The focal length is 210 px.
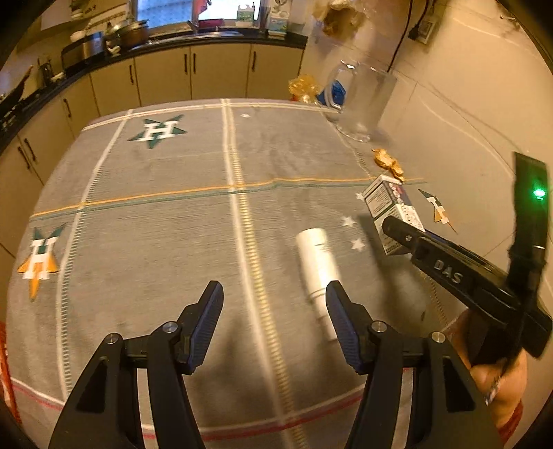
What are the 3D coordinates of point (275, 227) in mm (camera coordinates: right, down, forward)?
(1, -2, 216)

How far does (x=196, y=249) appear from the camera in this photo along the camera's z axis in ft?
0.617

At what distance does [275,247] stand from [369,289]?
10.4 centimetres

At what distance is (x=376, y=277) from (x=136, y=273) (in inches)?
9.34

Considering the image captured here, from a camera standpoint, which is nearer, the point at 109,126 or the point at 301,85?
the point at 109,126

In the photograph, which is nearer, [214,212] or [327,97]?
[214,212]

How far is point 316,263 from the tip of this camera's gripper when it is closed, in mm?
56

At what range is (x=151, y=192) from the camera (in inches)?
8.53

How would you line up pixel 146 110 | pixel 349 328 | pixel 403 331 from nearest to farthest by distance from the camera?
1. pixel 349 328
2. pixel 403 331
3. pixel 146 110

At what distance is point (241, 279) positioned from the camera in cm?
18.0

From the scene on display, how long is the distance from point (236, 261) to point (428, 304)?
0.222 meters

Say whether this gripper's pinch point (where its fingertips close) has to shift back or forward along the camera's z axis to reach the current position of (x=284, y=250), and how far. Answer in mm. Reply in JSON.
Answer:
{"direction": "forward", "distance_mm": 72}

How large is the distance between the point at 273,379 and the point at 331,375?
49 mm

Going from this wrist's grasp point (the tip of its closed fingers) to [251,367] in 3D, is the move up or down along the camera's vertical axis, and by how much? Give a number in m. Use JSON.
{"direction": "down", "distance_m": 0.072}

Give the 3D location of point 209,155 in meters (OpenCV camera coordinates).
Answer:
(-0.088, -0.100, 0.266)

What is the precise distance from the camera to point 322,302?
0.168 meters

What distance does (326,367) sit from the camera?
5.73 inches

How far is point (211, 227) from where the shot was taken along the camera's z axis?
0.671ft

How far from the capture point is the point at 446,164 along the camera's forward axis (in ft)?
1.212

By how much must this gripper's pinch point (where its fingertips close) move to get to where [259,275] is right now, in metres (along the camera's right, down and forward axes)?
(-0.014, 0.006, 0.054)

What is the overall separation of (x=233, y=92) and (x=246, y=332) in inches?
56.15

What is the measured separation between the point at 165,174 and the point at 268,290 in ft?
0.614

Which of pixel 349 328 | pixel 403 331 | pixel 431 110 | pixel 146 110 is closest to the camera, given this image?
pixel 349 328

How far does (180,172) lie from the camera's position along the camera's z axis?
241mm

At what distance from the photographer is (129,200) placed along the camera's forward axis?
20.5cm

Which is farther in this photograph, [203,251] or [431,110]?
[431,110]

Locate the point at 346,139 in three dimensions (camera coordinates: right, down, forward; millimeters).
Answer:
(132, -169, 355)
